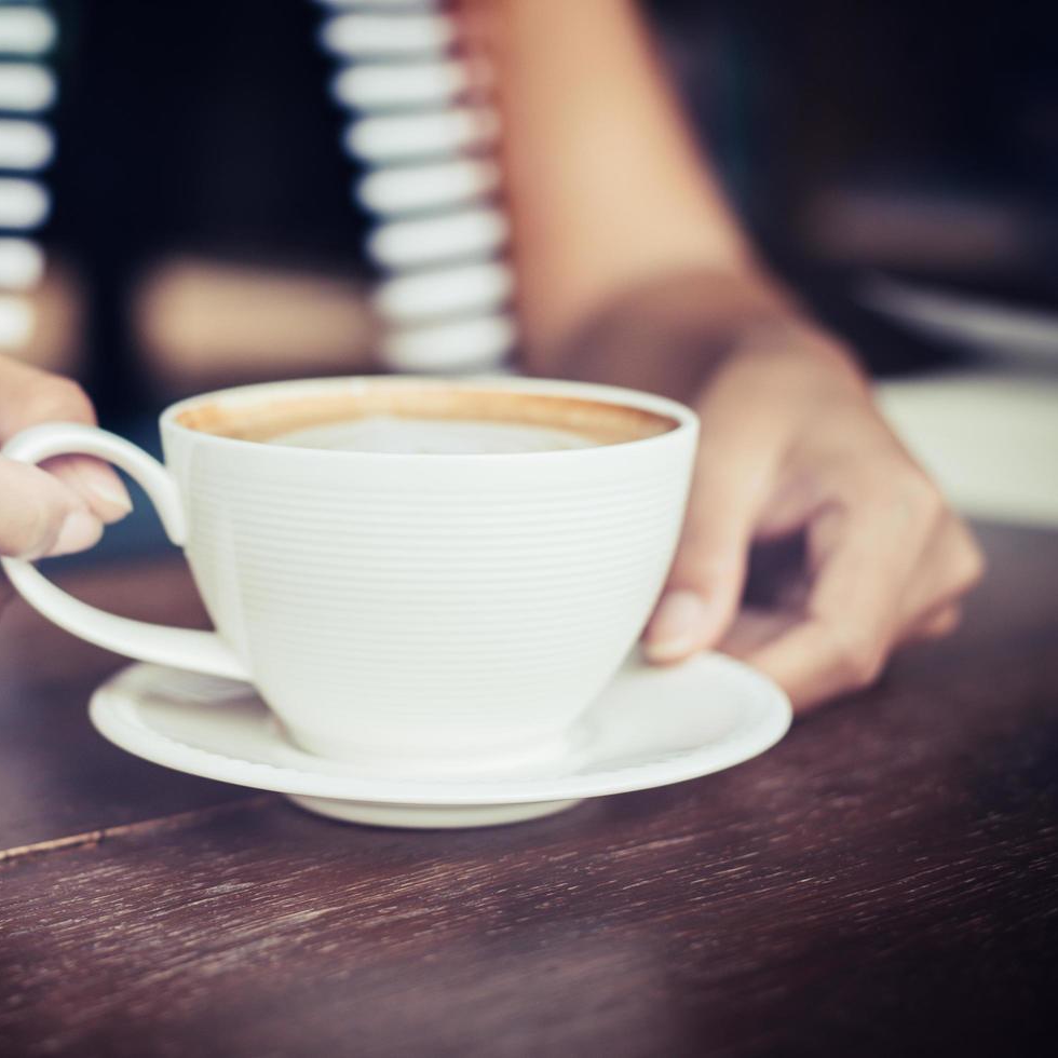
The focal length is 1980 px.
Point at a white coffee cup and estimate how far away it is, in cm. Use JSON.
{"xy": [403, 558], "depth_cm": 39.0}
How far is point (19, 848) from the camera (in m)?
0.41
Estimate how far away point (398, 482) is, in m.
0.39
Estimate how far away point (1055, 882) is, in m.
0.38
